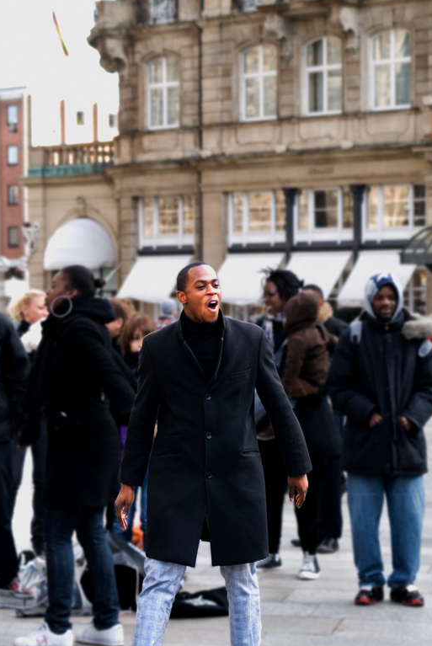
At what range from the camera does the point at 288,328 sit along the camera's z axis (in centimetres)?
945

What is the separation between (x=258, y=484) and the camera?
3947 mm

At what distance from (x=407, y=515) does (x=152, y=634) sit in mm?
4675

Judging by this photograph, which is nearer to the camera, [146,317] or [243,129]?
[146,317]

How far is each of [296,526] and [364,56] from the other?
92.5 ft

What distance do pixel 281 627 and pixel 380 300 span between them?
201 centimetres

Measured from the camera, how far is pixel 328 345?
10397 millimetres

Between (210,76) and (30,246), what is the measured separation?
25.5 ft

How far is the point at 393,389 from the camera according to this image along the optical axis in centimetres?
830

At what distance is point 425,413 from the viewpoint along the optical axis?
830 centimetres

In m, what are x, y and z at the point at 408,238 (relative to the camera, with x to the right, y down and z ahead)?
(5.40, -2.37, 38.76)

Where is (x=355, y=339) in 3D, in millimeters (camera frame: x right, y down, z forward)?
(851, 103, 8367)

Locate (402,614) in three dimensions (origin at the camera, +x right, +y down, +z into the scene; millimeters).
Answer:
(1147, 1786, 8377)

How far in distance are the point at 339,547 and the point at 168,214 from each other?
32.3 meters

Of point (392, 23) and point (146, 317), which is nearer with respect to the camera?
point (146, 317)

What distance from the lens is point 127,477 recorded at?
4145mm

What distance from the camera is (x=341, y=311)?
122 feet

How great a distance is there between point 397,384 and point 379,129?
101 ft

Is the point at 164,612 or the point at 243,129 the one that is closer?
the point at 164,612

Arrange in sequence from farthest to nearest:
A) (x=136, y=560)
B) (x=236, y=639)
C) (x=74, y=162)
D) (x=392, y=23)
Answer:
(x=74, y=162) → (x=392, y=23) → (x=136, y=560) → (x=236, y=639)

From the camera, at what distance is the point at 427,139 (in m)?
37.4

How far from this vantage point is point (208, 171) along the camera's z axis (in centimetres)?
4139

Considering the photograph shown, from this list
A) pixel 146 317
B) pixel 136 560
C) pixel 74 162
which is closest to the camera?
pixel 136 560
